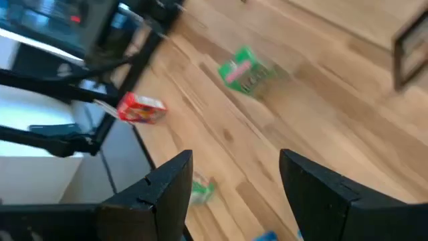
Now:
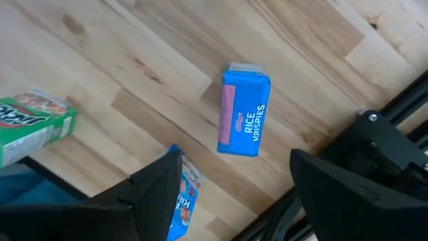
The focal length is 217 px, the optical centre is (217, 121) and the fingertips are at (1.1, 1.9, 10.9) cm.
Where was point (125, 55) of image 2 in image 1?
[252, 158]
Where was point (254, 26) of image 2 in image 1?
[347, 150]
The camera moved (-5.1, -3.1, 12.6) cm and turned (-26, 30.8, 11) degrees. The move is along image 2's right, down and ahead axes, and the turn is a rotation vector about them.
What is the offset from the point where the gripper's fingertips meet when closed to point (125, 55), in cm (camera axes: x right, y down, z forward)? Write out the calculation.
Same point in image 1: (252, 158)
Lens distortion: small
With the camera's turn undone = (252, 158) rotated by (26, -30.8, -11) degrees = (125, 59)
Disparity in y = 59 - 55 = 4 px, too small to triangulate
Estimated depth: about 30.8 cm
Right of the camera: about -13.2 cm
Down from the camera: about -9.3 cm
Offset = (right, down, depth) - fingertips = (-13.2, -9.3, 30.8) - (1.1, 1.9, 10.9) = (-14.3, -11.2, 19.9) cm
Would the fingertips close on that exact spot? no
